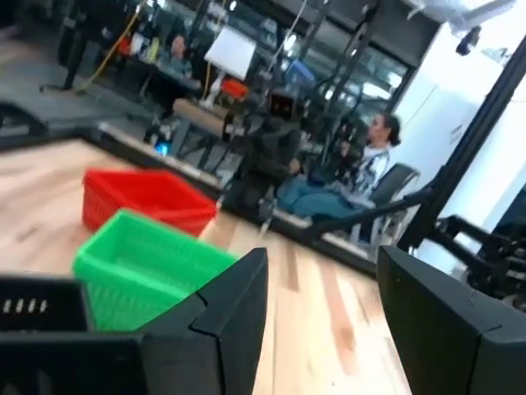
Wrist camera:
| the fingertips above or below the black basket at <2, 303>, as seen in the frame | above |
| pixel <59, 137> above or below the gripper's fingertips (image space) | above |
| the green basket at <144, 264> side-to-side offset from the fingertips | 6.9 in left |
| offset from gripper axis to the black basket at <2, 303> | 8.1 in left; 3.6 in down |
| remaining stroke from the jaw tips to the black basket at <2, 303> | 4.0 in |
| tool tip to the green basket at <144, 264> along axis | 9.9 in |
